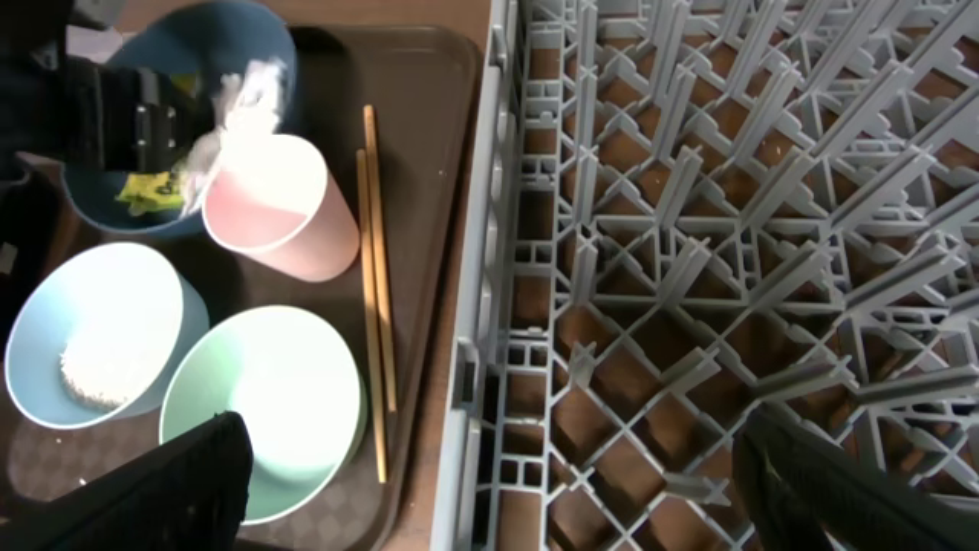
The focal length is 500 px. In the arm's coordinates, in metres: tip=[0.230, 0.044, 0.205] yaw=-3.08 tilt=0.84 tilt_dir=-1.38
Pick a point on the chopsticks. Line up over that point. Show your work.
Chopsticks: at (369, 260)
Spot straight below the gripper: (536, 473)
Error right in the picture ≈ -0.112 m
Error up in the picture ≈ 0.137 m
Picture right, in the arm's axes = (cos(yaw), sin(yaw)) = (cos(-3.08), sin(-3.08)) = (-0.998, -0.062)
Picture up, in the arm's axes = (-sin(yaw), cos(yaw)) = (0.062, -0.998)
Move = error right × picture right + error up × picture up = -0.112 × (-0.998, -0.062) + 0.137 × (0.062, -0.998) = (0.120, -0.130) m
New position = tip + move = (0.230, 0.044) + (0.120, -0.130) = (0.350, -0.086) m
Distance to move = √(0.120² + (-0.130)²) = 0.177 m
Lined up to begin with (within 0.02 m)? 0.177 ≥ 0.02, so no
